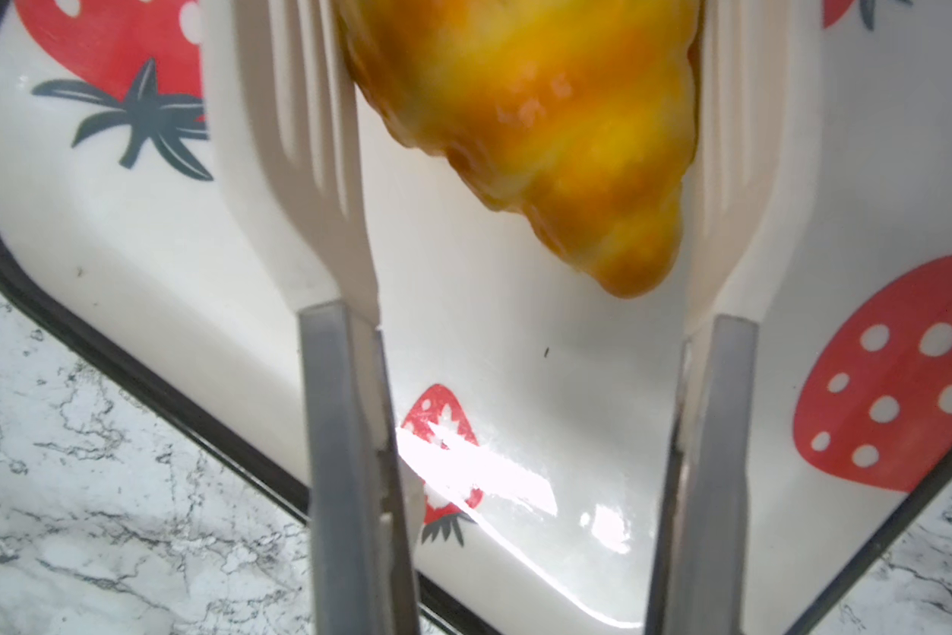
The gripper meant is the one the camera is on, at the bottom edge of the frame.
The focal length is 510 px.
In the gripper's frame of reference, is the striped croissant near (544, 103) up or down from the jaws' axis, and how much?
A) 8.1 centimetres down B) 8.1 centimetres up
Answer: B)
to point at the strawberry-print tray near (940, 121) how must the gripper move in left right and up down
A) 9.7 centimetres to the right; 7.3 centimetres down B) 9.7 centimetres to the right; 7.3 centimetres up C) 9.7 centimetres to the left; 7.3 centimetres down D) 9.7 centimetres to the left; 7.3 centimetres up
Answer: B)
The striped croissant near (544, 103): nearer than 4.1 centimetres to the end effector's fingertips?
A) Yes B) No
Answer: B)
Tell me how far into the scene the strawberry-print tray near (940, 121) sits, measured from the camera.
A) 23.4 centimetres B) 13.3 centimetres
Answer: B)
